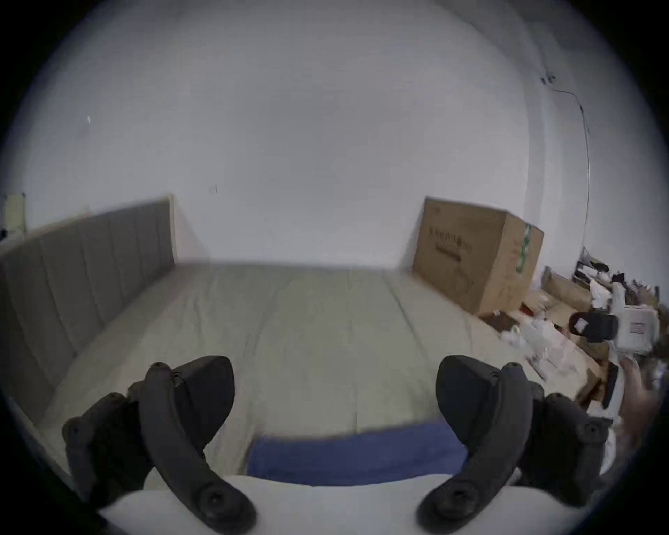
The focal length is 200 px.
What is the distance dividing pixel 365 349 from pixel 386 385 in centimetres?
13.0

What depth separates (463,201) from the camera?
1.18 metres

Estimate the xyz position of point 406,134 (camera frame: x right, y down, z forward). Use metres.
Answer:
(0.423, -0.795, 0.955)

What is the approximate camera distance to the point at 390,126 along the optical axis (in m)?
0.92

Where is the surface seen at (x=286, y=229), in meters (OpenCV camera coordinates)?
(-0.262, -0.212, 1.041)

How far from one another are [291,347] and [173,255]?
92.8 cm

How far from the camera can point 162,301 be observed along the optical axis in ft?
1.78

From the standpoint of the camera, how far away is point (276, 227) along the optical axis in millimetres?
1027

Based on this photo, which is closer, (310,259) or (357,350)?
(357,350)

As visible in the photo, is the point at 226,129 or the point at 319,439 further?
the point at 226,129

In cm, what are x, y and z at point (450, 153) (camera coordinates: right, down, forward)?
(77.3, -77.3, 103.5)

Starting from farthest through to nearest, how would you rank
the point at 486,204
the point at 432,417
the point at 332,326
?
the point at 486,204 > the point at 332,326 > the point at 432,417

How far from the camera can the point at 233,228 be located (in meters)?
0.98

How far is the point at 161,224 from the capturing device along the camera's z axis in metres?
0.73

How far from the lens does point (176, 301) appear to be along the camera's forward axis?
1.872 ft

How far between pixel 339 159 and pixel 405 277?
76.2 cm

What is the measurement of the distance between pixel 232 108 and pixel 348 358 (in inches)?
49.00

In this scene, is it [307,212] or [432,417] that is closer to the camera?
[432,417]

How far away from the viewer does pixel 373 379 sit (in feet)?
1.38

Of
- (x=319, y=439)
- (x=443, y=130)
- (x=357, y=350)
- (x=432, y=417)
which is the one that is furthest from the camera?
(x=443, y=130)

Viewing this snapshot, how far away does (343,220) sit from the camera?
1083mm

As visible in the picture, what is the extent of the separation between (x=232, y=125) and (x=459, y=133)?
1.43m

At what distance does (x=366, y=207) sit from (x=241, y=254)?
755 millimetres
